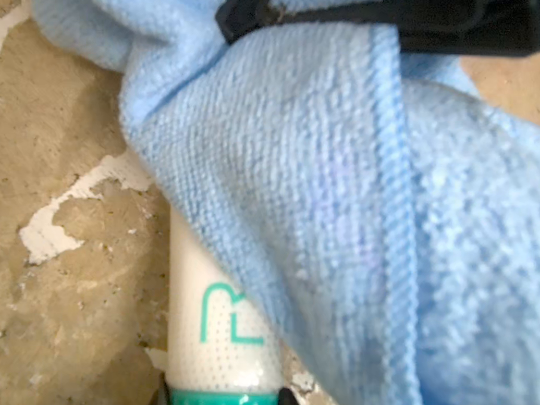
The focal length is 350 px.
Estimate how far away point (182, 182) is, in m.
0.086
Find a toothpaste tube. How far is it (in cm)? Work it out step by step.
Location: (218, 315)
Edge pixels: (167, 354), (280, 357)
Span in pixels = sqrt((280 - 167)^2 + (357 - 354)^2) = 113 px
Real span ≈ 2.7 cm
Distance from the camera = focal length * real span / span in pixels = 350 * 2.7 / 113 = 8.4 cm
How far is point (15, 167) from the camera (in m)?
0.114
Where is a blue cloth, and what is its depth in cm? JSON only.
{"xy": [378, 202], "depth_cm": 6.2}
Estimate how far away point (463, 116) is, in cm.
6.7
